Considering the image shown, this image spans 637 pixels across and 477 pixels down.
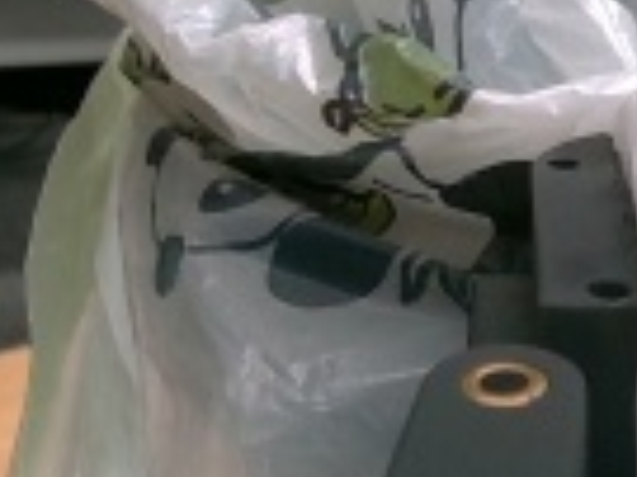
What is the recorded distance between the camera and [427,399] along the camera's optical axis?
2.84 inches

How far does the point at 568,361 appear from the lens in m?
0.081

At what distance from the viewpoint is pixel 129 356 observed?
0.150 m

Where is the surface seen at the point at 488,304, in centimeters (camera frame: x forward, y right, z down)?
(9.1, 1.5, 0.6)

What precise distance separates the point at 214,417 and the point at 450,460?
6.6 centimetres

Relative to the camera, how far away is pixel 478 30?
0.140 metres

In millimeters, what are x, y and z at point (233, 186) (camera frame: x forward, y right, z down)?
(160, -12, -8)

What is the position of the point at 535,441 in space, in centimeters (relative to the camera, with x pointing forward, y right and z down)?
(6.7, 1.4, 1.3)

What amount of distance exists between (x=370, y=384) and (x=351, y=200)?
1.26 inches

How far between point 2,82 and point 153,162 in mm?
2139

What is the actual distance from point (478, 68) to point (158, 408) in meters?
0.061

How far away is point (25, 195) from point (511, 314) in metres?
1.965

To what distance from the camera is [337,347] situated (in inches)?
5.18

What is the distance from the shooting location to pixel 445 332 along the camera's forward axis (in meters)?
0.132

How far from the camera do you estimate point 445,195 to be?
0.446 feet

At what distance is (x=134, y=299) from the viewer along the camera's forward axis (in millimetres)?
156

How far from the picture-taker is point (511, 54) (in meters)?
0.136
